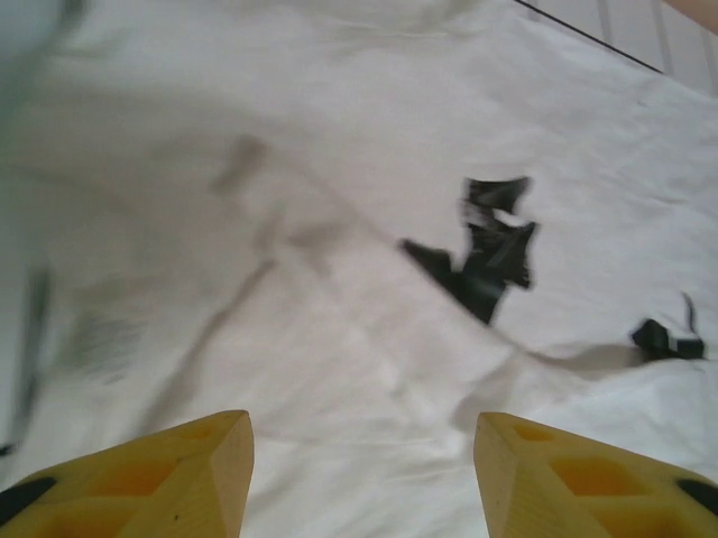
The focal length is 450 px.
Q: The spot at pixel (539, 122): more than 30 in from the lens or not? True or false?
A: false
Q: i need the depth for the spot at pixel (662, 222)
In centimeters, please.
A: 38.2 cm
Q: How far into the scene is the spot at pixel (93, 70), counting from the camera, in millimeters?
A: 185 mm
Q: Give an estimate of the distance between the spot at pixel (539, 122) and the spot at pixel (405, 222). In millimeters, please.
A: 155 mm
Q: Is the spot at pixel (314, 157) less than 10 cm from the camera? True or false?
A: false
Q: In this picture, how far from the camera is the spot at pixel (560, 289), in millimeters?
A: 299 mm
